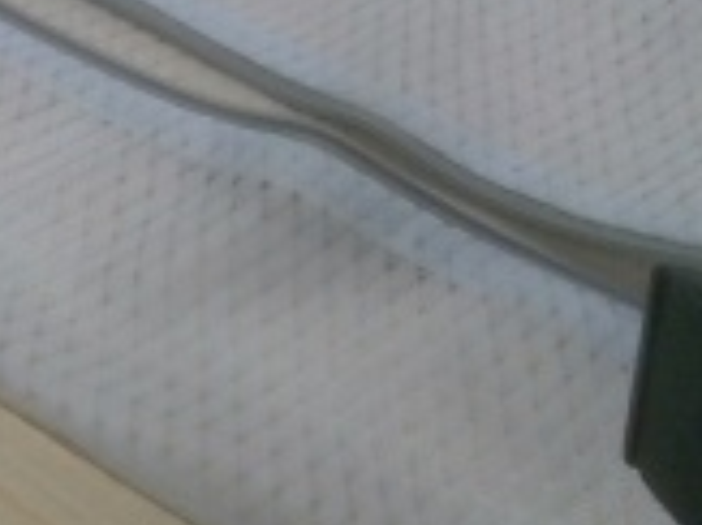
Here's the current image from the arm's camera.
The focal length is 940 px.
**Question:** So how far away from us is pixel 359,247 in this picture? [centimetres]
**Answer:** 18.6 centimetres

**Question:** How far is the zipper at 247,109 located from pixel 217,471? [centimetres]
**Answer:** 7.9 centimetres

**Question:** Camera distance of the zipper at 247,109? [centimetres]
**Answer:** 20.2 centimetres

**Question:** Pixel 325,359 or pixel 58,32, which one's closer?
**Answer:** pixel 325,359

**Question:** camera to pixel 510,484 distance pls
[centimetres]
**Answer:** 16.9 centimetres

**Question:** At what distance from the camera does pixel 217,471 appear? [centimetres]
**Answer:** 16.7 centimetres

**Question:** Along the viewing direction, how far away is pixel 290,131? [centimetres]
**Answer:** 20.0 centimetres

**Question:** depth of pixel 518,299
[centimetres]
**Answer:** 18.8 centimetres

